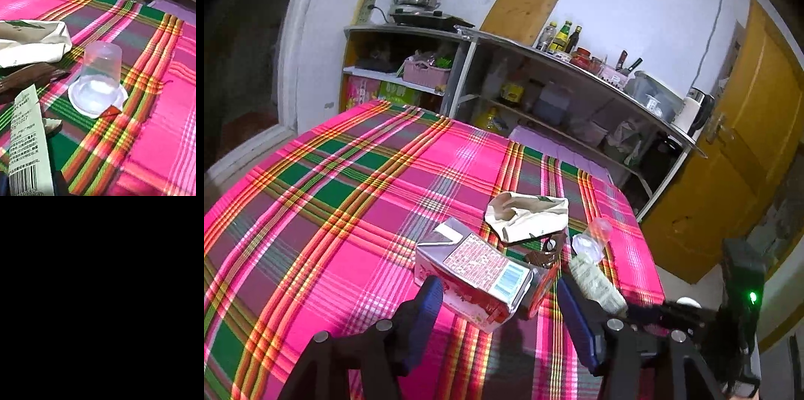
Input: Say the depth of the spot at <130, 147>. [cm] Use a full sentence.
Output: The distance from the camera to the spot at <130, 147> is 14.6 centimeters.
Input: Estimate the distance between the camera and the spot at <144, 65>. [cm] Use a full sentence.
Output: The spot at <144, 65> has a depth from the camera of 21.8 centimeters.
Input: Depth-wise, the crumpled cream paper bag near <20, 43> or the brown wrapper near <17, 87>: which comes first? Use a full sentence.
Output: Of the crumpled cream paper bag near <20, 43> and the brown wrapper near <17, 87>, nearest the camera position is the brown wrapper.
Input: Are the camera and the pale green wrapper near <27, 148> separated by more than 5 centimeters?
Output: Yes
